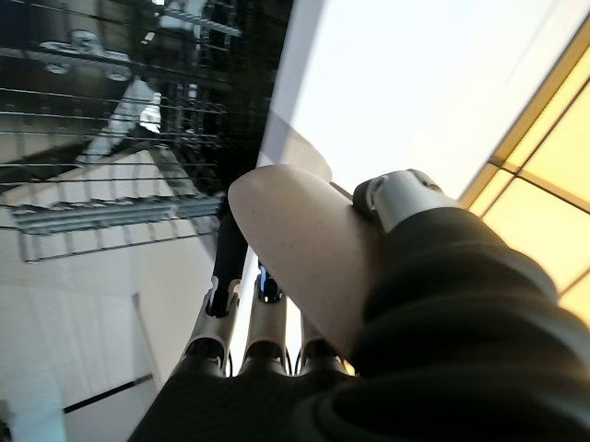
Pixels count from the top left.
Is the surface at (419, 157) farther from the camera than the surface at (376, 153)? yes
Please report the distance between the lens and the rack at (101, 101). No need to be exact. 41 cm
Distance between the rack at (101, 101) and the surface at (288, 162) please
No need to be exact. 32 cm
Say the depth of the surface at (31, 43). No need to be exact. 32 cm
